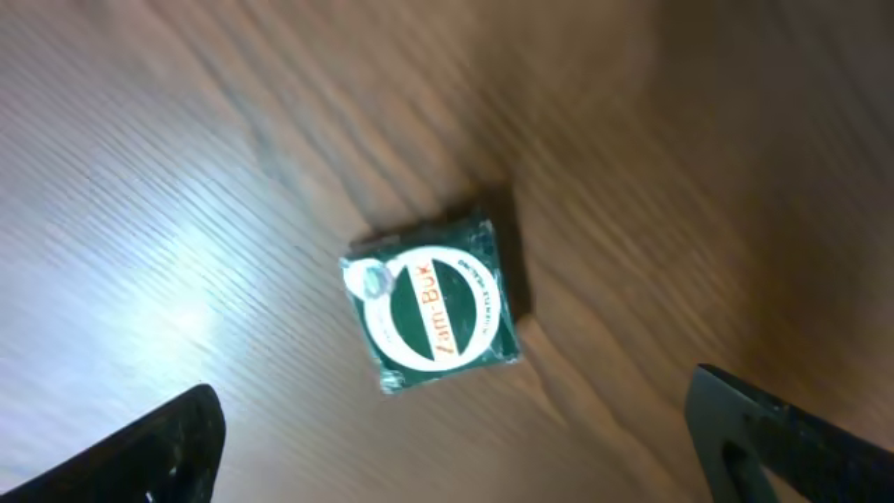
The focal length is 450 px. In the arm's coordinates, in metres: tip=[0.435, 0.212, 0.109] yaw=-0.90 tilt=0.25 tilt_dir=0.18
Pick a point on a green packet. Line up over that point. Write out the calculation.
Green packet: at (423, 277)
Where the gripper would land: (417, 290)
Error right in the image ~ 0.002 m
Error up in the image ~ 0.006 m
Image right, in the arm's axes = (cos(yaw), sin(yaw)) = (cos(-0.90), sin(-0.90)) = (0.622, -0.783)
Image up, in the arm's axes = (-sin(yaw), cos(yaw)) = (0.783, 0.622)
Move = error right * image right + error up * image up = 0.002 * (0.622, -0.783) + 0.006 * (0.783, 0.622) = (0.006, 0.002) m
Goal = tip + move = (0.435, 0.212) + (0.006, 0.002) = (0.441, 0.214) m
Length of the move = sqrt(0.006**2 + 0.002**2) = 0.006 m
Lined up before the move (within 0.02 m)? 0.006 < 0.02, so yes
